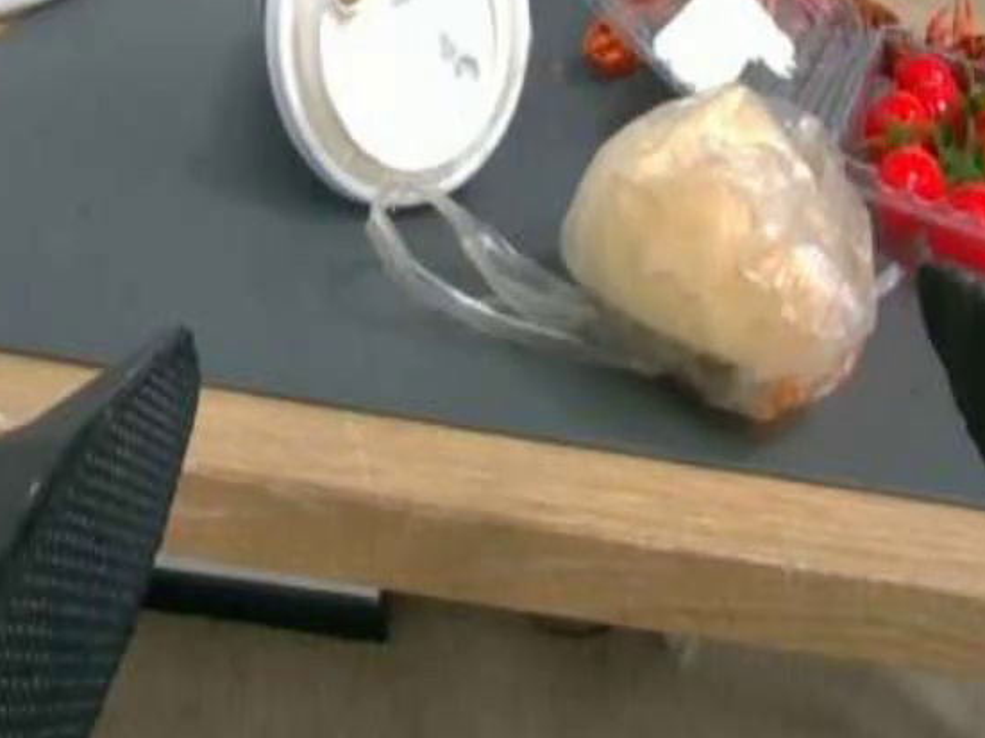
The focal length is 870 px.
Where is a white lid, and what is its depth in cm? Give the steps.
Position in the image: (394, 4)
Endpoints: (267, 32), (528, 7)
Span in pixels = √((528 - 267)² + (32 - 7)²) = 262 px
True span ≈ 8.8 cm
Depth = focal length · true span / span in pixels = 870 · 8.8 / 262 = 29.2 cm
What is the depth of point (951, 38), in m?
0.523
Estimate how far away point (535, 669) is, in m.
1.104
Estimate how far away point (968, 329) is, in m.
0.107
